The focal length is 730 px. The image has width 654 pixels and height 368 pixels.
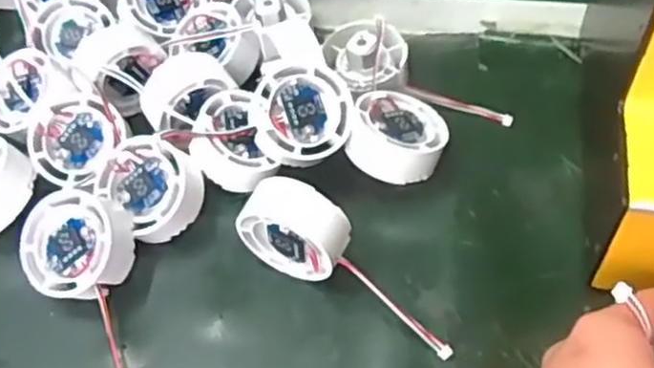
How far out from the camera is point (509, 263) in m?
0.381

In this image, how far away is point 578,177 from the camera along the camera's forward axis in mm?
413

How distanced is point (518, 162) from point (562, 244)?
0.179 ft

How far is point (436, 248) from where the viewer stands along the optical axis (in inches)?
15.14

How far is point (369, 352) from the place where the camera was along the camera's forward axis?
354 millimetres

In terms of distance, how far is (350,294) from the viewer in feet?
1.227

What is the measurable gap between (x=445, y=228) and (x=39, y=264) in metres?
0.211

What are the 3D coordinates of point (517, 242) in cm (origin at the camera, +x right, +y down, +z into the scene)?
(10.1, 3.1, 38.8)

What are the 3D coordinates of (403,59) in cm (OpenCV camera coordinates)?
(4.7, -7.6, 45.3)

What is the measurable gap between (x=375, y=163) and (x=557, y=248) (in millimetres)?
105

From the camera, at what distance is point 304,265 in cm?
37.8

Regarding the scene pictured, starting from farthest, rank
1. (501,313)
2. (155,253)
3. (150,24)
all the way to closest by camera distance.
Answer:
1. (150,24)
2. (155,253)
3. (501,313)

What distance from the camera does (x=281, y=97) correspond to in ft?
1.297

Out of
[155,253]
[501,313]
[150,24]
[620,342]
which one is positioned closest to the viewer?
[620,342]

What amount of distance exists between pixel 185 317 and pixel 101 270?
0.161 ft

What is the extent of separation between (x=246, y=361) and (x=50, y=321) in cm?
10.6

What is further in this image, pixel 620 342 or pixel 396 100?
pixel 396 100

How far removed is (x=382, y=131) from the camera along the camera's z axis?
0.398 meters

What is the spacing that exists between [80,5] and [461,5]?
256 millimetres

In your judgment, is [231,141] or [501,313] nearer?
[501,313]

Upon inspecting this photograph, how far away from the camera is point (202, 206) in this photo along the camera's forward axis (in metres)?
0.410

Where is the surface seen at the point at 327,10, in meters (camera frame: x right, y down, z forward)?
(0.001, -0.120, 0.510)
